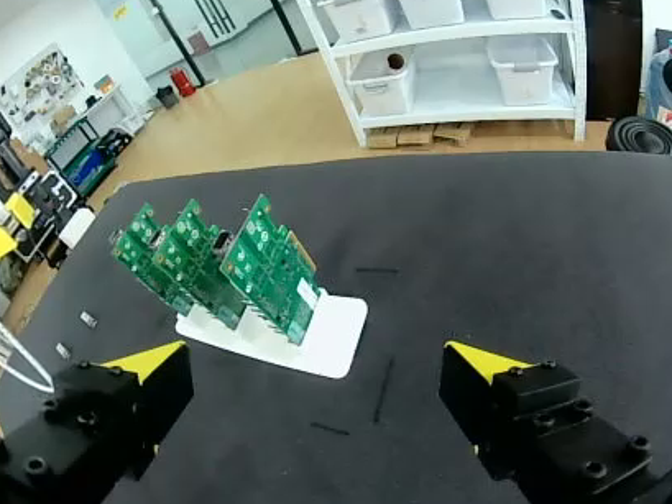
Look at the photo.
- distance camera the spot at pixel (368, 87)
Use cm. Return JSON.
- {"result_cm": 147.3}
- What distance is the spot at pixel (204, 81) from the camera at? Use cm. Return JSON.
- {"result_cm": 378.1}
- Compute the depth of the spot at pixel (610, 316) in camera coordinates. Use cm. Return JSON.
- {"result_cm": 22.1}
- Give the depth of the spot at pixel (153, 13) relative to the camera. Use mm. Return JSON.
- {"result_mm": 3032}
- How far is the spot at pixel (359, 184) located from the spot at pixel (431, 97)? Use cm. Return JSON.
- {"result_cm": 135.6}
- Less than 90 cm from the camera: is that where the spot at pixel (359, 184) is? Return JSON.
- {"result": true}
